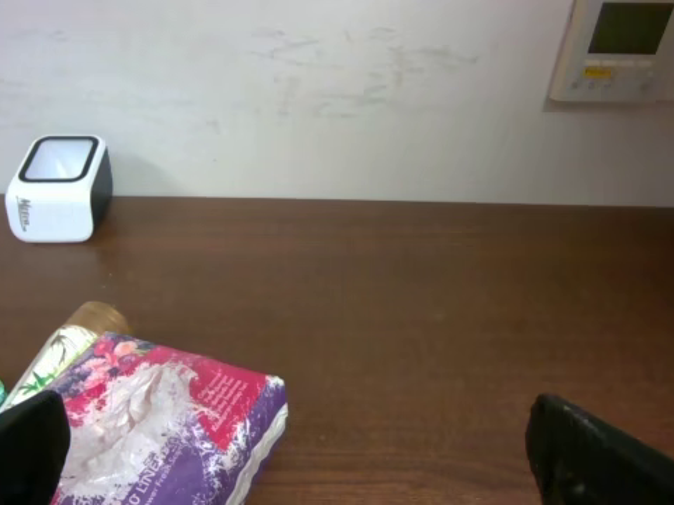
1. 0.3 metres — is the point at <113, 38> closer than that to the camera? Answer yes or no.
No.
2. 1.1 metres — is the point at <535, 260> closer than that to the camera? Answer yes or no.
Yes.
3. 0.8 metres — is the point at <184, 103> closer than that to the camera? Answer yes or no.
Yes.
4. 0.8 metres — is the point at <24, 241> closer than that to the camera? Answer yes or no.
Yes.
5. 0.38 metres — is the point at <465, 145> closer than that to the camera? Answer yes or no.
No.
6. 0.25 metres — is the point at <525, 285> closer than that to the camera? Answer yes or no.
No.
